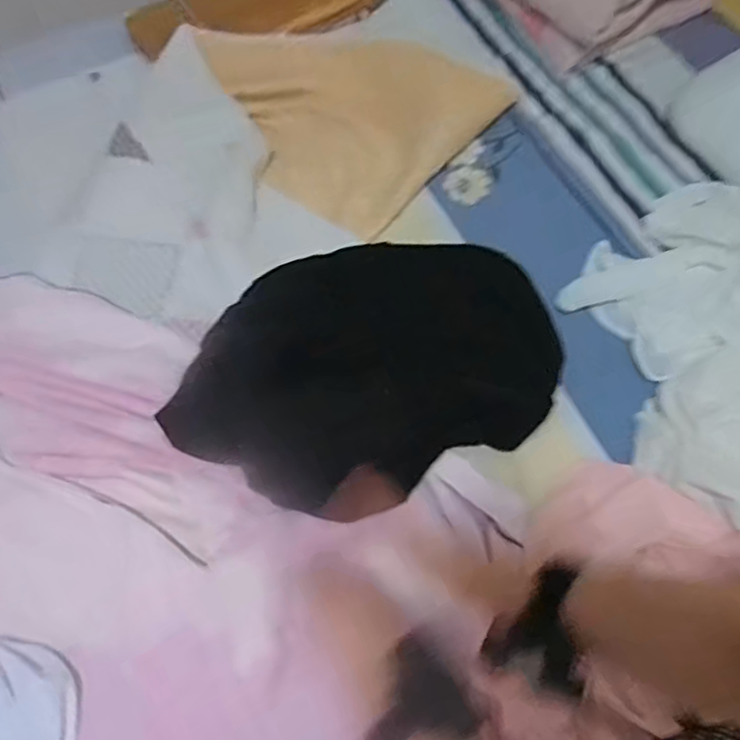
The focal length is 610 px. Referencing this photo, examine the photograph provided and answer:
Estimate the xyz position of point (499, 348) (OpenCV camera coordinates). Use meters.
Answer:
(0.181, -0.025, 0.811)

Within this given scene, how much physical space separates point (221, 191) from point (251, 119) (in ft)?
0.53

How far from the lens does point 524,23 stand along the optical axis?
1163 mm

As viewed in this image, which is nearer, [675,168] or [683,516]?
[683,516]

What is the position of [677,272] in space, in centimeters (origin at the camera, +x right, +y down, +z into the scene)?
(42.3, -13.0, 79.5)

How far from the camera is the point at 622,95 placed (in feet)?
3.50

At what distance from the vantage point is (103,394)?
83.7cm

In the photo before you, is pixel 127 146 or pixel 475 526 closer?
pixel 475 526

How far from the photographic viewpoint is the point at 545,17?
114.2cm

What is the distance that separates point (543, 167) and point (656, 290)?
0.33 m

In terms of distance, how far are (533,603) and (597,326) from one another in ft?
1.83

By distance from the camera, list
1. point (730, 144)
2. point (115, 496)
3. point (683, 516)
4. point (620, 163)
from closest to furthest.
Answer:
point (683, 516), point (115, 496), point (730, 144), point (620, 163)

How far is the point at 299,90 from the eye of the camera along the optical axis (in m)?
1.14

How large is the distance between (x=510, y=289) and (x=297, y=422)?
0.34m

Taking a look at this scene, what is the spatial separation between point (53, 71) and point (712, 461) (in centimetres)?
128.2

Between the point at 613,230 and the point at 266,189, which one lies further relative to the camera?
the point at 266,189

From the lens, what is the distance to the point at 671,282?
2.597ft

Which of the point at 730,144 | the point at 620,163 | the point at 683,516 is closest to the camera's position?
the point at 683,516

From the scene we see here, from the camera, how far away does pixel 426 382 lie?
2.717ft

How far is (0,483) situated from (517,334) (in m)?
0.67

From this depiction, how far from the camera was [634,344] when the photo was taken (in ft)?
2.61

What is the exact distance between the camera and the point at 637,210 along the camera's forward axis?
0.95 metres

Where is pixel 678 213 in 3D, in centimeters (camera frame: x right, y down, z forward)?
(49.0, -24.1, 93.0)
